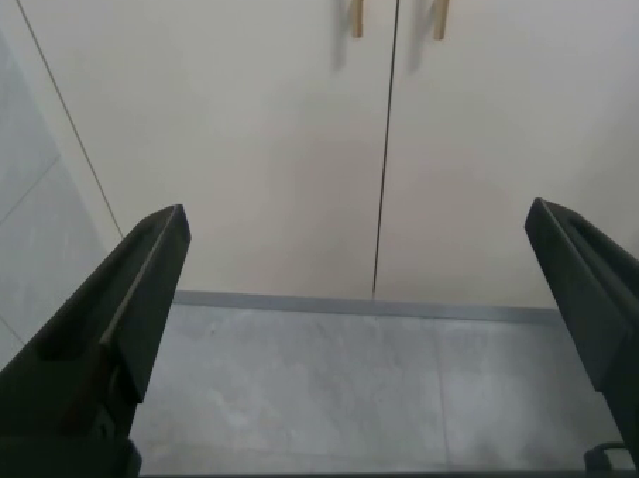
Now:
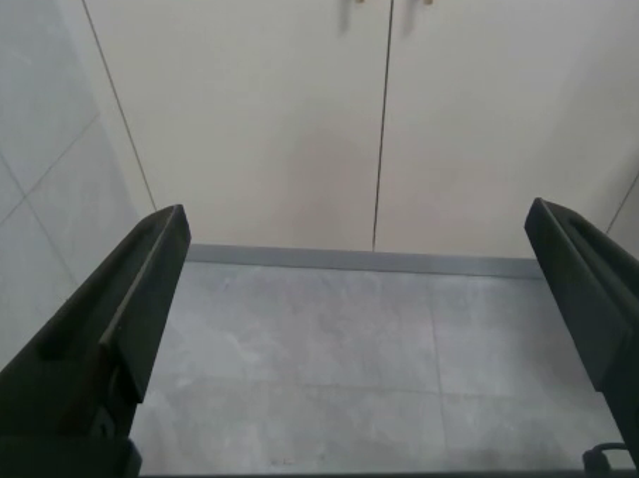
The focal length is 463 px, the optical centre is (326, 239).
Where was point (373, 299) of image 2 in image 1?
[373, 349]
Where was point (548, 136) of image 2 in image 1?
[574, 182]
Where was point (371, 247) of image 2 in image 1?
[372, 295]
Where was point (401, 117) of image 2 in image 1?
[405, 162]
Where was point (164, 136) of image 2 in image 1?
[134, 180]
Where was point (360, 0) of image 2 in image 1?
[357, 35]
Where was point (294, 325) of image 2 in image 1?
[285, 379]
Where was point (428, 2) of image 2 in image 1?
[438, 37]
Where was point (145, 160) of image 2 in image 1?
[115, 204]
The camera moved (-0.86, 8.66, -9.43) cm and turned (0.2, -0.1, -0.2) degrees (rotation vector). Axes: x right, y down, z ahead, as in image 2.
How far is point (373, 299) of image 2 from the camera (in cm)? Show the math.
In image 1: (373, 349)
Lens distortion: small
Without the rotation = (373, 349) rotated by (-0.2, 0.1, 0.2) degrees = (373, 351)
Disparity in y = 351 - 299 = 52 px
Pixels from centre = 351 - 239 = 112 px
Depth = (focal length · move down - pixels from centre · move ahead) / disparity = (463 · 8.66 - 112 · (-9.43)) / 52 = (4009.58 - (-1056.16)) / 52 = 5065.74 / 52 = 97.4 cm
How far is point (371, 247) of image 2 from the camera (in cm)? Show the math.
In image 1: (372, 295)
Lens distortion: small
Without the rotation = (372, 295) rotated by (-0.2, 0.1, 0.2) degrees = (373, 297)
Disparity in y = 297 - 247 = 50 px
Pixels from centre = 297 - 239 = 58 px
Depth = (focal length · move down - pixels from centre · move ahead) / disparity = (463 · 8.66 - 58 · (-9.43)) / 50 = (4009.58 - (-546.94)) / 50 = 4556.52 / 50 = 91.1 cm
